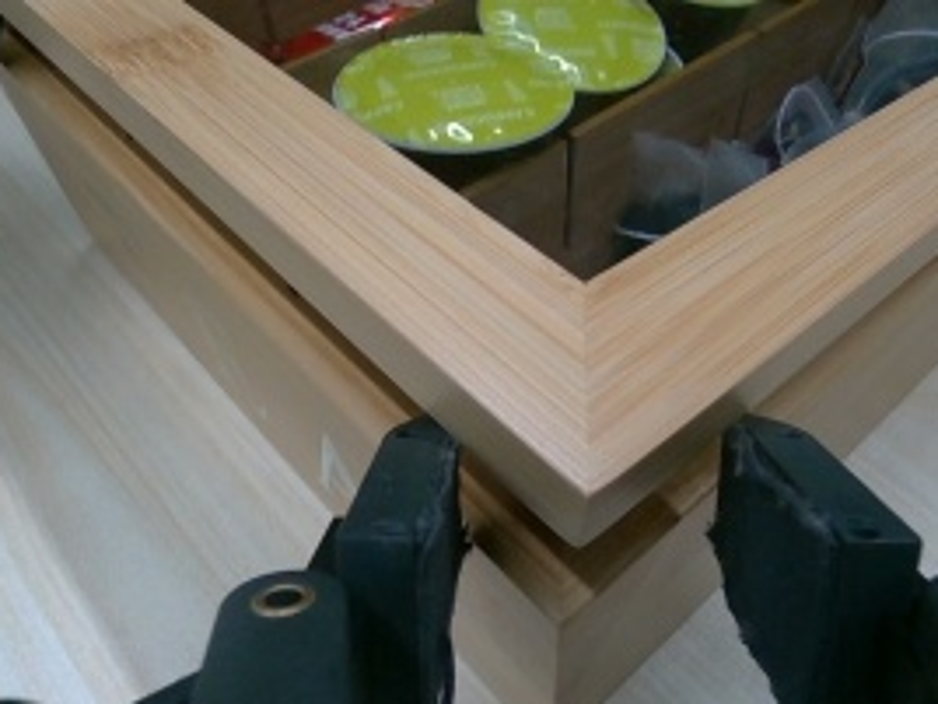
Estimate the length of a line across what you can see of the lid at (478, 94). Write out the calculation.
Physical size ≈ 5.2 cm
Endpoints: (334, 94), (572, 94)
Apparent size = 572 − 334 = 238 px
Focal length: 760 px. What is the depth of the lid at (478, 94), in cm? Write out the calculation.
Distance from the camera = focal length × physical size ÷ apparent size = 760 × 5.2 ÷ 238 = 16.6 cm
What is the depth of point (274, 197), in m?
0.10
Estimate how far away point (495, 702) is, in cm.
16.8
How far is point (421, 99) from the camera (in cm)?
16.4
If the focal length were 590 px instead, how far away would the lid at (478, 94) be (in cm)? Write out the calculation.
Distance from the camera = focal length × physical size ÷ apparent size = 590 × 5.2 ÷ 238 = 12.9 cm
